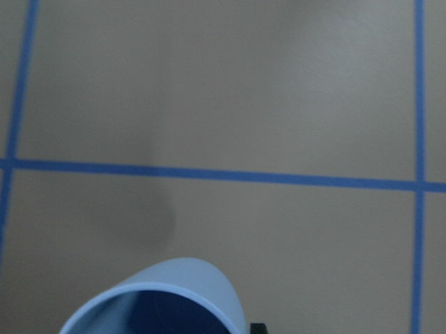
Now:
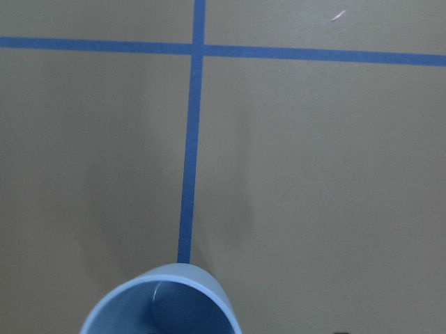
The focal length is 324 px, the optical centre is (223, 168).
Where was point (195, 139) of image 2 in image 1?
[422, 264]
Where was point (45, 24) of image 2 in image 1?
[291, 160]
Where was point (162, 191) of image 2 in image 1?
[397, 309]
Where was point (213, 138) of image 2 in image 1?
[436, 264]
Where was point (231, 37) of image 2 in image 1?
out of view
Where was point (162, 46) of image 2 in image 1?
[391, 182]
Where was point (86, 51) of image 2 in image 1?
[328, 186]
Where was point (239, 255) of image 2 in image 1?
out of view
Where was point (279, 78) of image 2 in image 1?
out of view
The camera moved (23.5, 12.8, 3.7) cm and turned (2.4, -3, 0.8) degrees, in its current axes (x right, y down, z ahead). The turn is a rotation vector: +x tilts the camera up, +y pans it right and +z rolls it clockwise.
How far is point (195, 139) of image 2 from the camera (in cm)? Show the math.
Same point in image 1: (422, 264)
Lens distortion: small
Corrected for the turn = (422, 264) rotated by (-2.4, 3, -0.8) degrees = (451, 280)
Disparity in x = 451 - 195 = 256 px
Pixels from centre = 451 - 223 = 228 px
Depth = (focal length * move right - pixels from centre * move ahead) / disparity = (324 * 23.5 - 228 * 3.7) / 256 = (7614 - 843.6) / 256 = 6770.4 / 256 = 26.4 cm
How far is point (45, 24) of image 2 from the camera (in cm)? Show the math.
Same point in image 1: (291, 160)
Lens distortion: small
Corrected for the turn = (291, 160) rotated by (-2.4, 3, -0.8) degrees = (309, 172)
Disparity in x = 309 - 45 = 264 px
Pixels from centre = 309 - 223 = 86 px
Depth = (focal length * move right - pixels from centre * move ahead) / disparity = (324 * 23.5 - 86 * 3.7) / 264 = (7614 - 318.2) / 264 = 7295.8 / 264 = 27.6 cm
